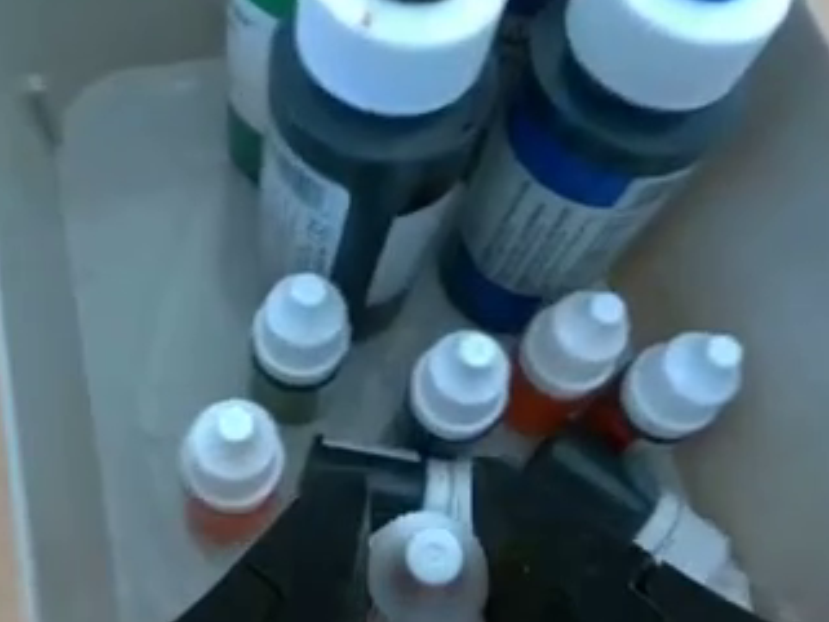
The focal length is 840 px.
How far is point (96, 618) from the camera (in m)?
0.15
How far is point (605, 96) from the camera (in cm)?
12.3
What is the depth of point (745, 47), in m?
0.11
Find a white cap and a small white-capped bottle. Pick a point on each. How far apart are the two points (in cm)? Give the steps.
White cap: at (233, 458), depth ~ 13.8 cm
Small white-capped bottle: at (463, 370), depth ~ 14.5 cm
Offset in the image plane ~ 4.1 cm
Depth offset = 14.5 - 13.8 = 0.7 cm
Straight-line distance = sqrt(offset in the image plane**2 + depth offset**2) = sqrt(4.1**2 + 0.7**2) = 4.2 cm
